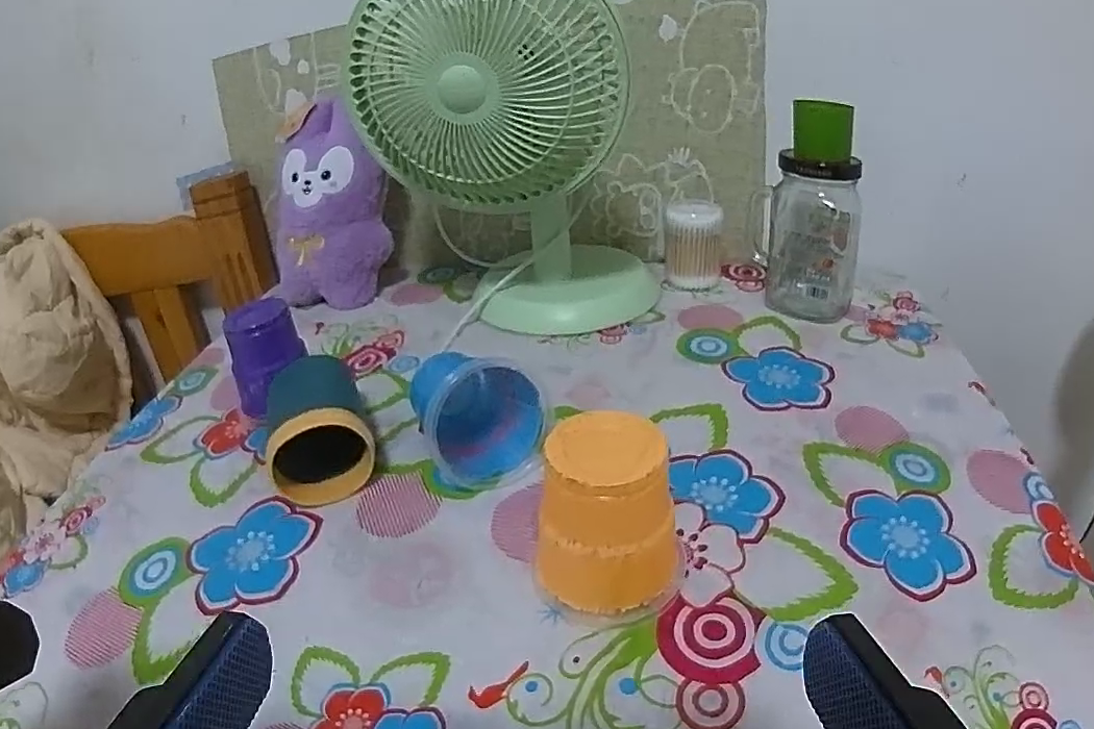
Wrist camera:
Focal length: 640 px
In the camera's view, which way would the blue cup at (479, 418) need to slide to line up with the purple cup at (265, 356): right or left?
left
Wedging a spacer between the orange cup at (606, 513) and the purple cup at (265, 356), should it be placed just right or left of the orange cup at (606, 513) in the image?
left
